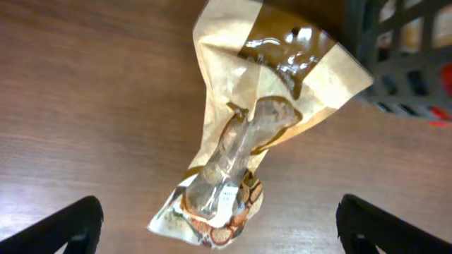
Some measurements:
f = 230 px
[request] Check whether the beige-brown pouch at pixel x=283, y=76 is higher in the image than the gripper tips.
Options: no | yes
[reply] yes
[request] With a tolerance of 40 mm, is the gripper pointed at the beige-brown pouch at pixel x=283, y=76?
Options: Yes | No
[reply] No
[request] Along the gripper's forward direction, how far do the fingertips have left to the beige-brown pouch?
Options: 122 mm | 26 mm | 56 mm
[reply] 122 mm
